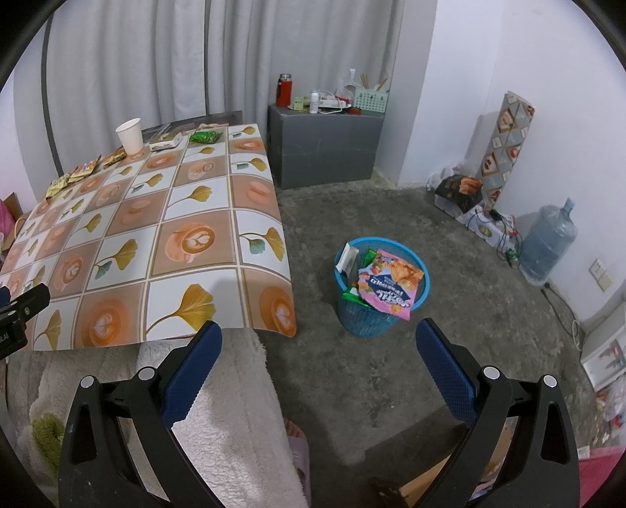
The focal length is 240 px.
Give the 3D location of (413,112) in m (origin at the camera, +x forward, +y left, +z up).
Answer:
(1.030, -0.490, 0.763)

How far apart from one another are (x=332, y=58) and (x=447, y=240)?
1.183 metres

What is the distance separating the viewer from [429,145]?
120.1 centimetres

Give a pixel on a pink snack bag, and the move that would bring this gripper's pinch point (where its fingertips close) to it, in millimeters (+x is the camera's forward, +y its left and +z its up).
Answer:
(389, 285), offset (428, -165, -30)

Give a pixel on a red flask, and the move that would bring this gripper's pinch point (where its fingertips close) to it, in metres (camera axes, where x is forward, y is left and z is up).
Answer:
(285,91), offset (0.893, 0.183, 0.897)

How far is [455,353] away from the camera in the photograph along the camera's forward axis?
7.6 centimetres

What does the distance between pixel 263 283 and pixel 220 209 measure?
0.144m

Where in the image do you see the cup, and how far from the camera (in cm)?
[130,136], 40.4 cm

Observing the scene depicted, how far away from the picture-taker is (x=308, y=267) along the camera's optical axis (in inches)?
34.58

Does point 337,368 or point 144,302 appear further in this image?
point 337,368

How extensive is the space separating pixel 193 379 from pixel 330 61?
1.508m

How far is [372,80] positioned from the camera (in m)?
1.156

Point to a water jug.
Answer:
(548, 242)

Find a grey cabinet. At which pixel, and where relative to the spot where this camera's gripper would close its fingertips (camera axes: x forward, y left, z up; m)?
(325,152), offset (1.006, -0.025, 0.564)

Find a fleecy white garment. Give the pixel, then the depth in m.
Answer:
(235,410), 0.221 m

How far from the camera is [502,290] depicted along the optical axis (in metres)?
0.880

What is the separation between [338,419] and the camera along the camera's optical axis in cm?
53.7

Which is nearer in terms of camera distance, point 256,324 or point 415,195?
point 256,324

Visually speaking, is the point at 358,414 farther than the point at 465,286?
No

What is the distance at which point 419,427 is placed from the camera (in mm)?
521

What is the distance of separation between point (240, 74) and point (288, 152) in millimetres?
486

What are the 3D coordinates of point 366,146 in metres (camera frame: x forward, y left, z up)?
(1.191, -0.247, 0.600)

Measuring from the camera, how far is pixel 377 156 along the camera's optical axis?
1.390 meters
